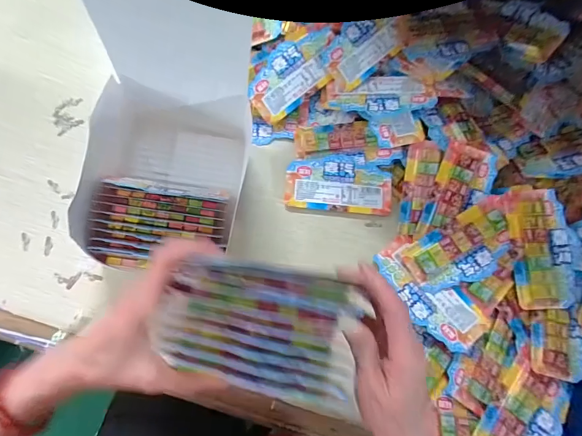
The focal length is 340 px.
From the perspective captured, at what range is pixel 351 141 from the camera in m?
0.49

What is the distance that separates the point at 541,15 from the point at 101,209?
0.64 metres

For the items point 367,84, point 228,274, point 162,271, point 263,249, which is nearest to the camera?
point 162,271

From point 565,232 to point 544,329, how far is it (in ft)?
0.41

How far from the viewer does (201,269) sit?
26.0cm

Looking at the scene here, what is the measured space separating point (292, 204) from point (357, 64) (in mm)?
216

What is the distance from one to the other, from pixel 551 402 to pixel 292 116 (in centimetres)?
47.9

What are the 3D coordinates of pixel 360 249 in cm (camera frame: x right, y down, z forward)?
(9.0, 4.2, 46.8)

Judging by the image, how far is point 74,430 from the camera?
1.524ft

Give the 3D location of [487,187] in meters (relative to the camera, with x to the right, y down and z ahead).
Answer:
(0.252, -0.040, 0.475)

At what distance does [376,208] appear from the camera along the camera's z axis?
0.48m

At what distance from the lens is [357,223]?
47.7cm

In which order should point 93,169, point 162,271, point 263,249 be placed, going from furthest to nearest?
point 263,249 > point 93,169 > point 162,271

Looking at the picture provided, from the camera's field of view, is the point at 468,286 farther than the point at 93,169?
Yes

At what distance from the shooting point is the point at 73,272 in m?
0.39

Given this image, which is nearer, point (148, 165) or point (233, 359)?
point (233, 359)

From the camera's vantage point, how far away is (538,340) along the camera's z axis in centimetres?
44.5

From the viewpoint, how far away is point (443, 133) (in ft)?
1.62

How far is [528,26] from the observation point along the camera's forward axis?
1.721 feet

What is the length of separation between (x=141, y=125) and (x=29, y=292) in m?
0.25

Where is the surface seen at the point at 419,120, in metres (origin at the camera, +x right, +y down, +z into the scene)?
(0.176, -0.136, 0.500)

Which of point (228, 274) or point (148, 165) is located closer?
point (228, 274)

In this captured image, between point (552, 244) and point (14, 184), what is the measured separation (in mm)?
679
